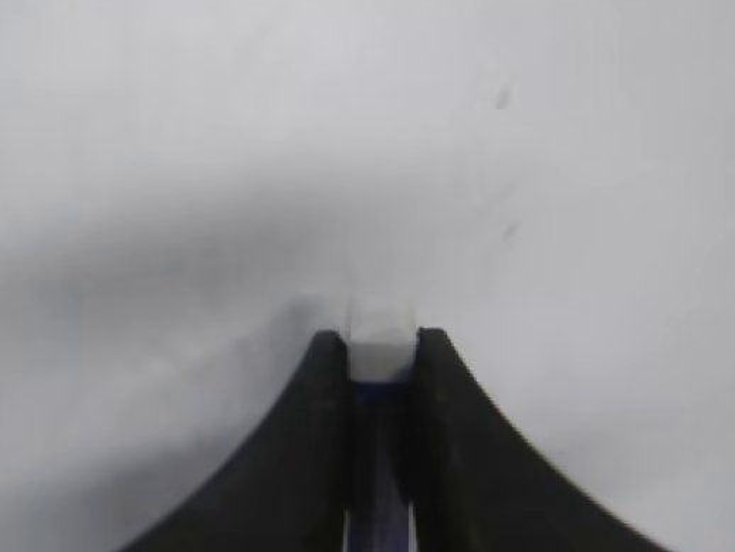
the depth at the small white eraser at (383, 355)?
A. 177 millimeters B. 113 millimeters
B
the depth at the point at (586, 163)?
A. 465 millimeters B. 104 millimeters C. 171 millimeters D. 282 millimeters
C
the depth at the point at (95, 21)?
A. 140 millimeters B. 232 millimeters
A
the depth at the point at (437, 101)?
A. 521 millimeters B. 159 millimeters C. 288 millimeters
B
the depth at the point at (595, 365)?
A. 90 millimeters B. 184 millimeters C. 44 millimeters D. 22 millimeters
B
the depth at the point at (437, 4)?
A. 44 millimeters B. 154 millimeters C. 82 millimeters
B
